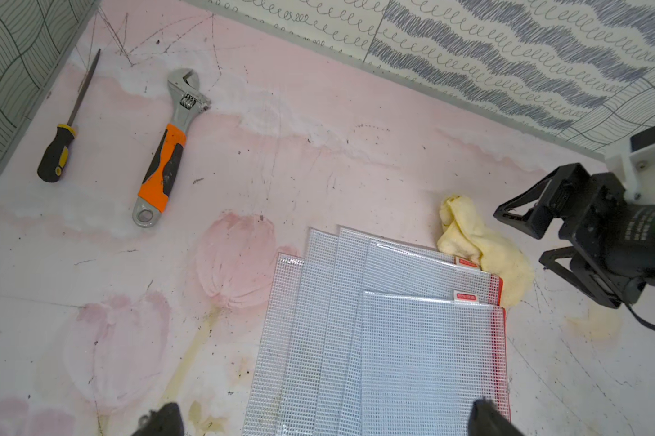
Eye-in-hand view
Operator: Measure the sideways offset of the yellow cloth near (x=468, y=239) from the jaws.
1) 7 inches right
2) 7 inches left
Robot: 1)
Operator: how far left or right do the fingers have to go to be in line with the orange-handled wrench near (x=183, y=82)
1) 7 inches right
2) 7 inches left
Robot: 2)
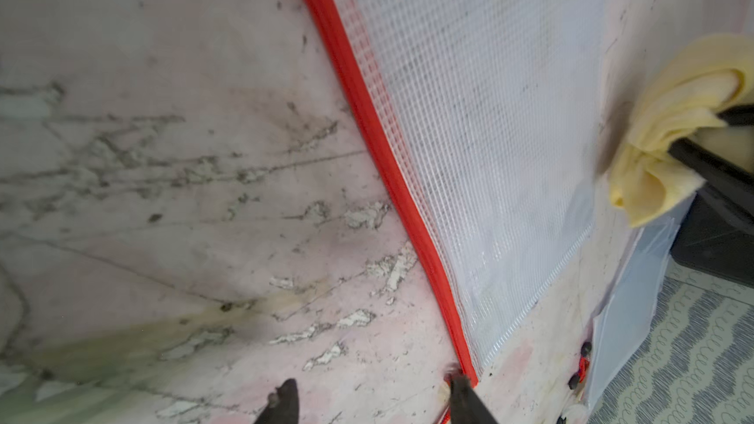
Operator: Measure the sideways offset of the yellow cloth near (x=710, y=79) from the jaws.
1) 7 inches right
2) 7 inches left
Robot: 1)
